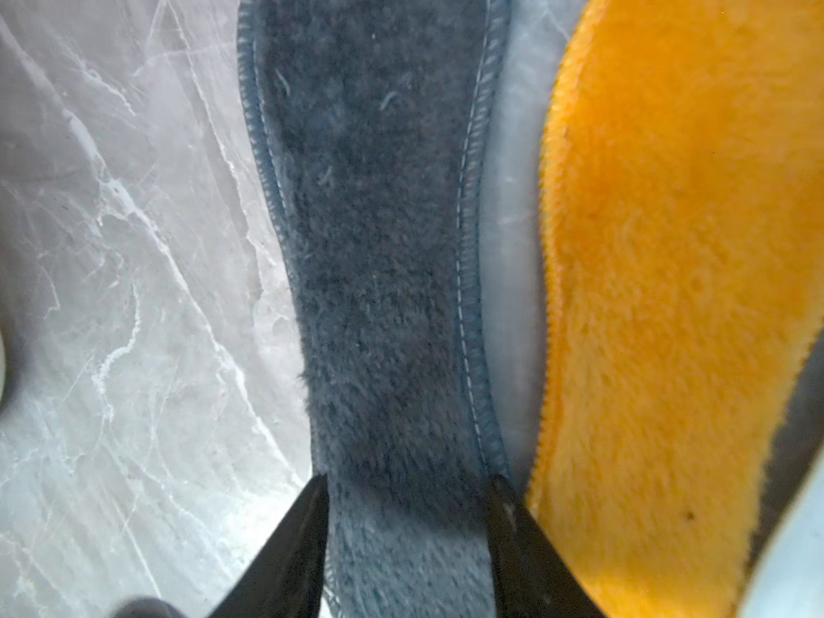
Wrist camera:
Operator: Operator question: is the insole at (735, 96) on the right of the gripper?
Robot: Yes.
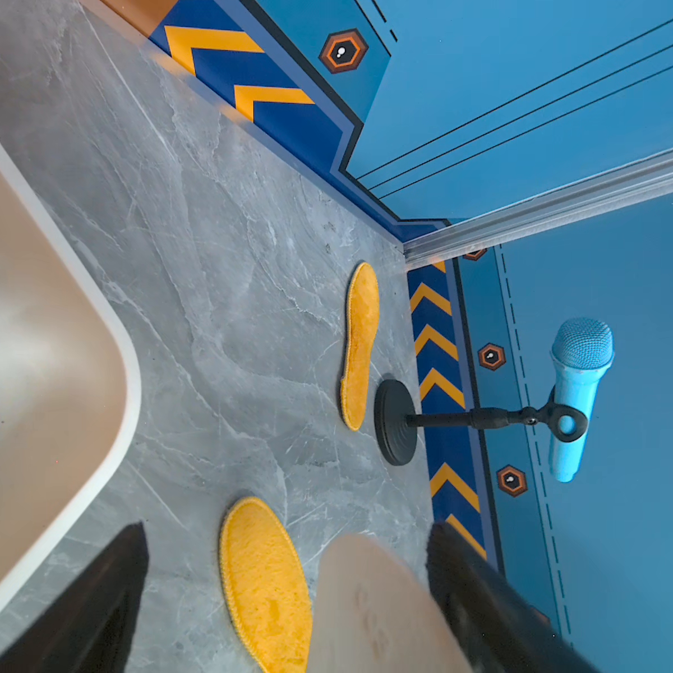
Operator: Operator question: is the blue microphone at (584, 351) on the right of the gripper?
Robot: Yes.
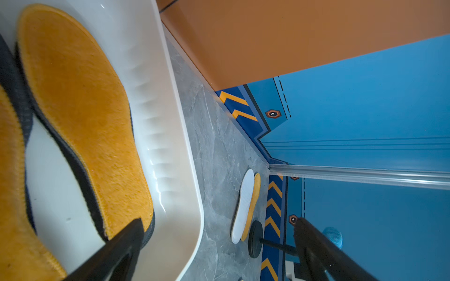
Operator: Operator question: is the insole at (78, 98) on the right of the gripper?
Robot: No.
